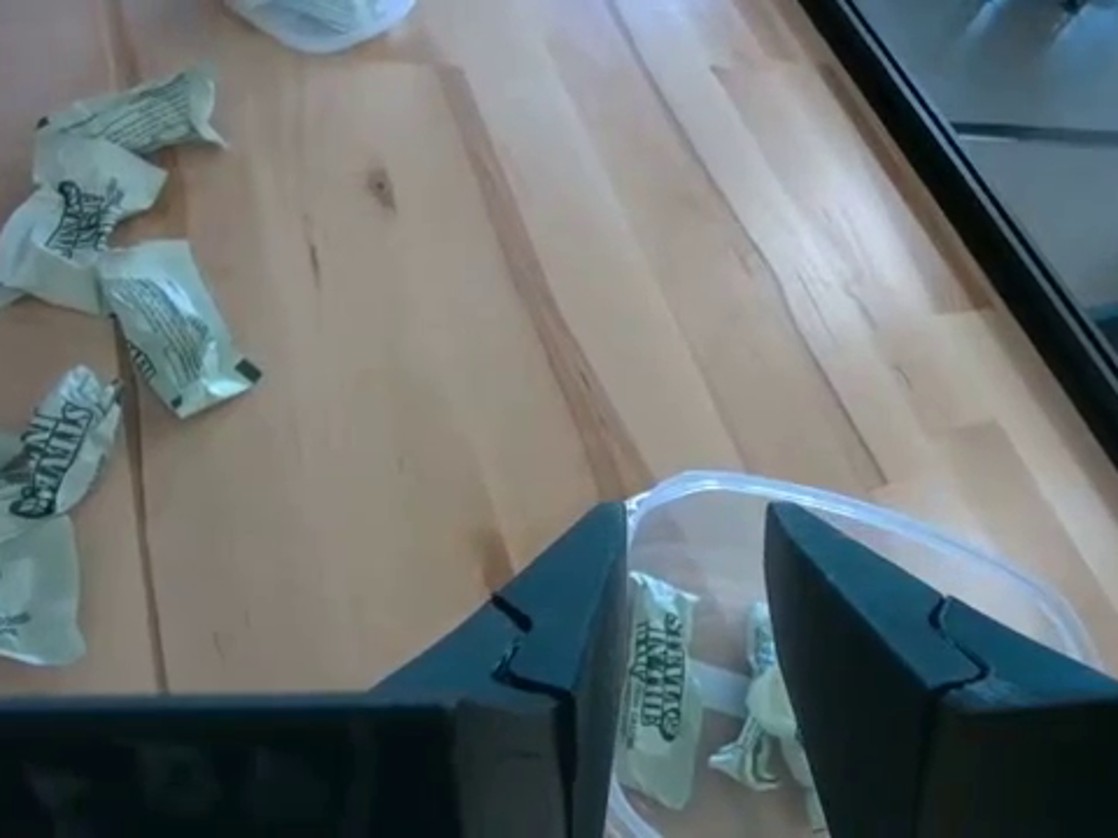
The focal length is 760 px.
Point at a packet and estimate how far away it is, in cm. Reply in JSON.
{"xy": [192, 364], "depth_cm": 20.3}
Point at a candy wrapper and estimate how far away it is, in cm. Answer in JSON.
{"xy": [31, 492], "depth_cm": 17.3}
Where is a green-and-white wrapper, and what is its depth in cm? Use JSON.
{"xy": [150, 117], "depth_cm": 23.1}
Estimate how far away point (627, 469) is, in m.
0.243
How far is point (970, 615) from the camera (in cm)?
7.2
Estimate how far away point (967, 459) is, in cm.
29.9
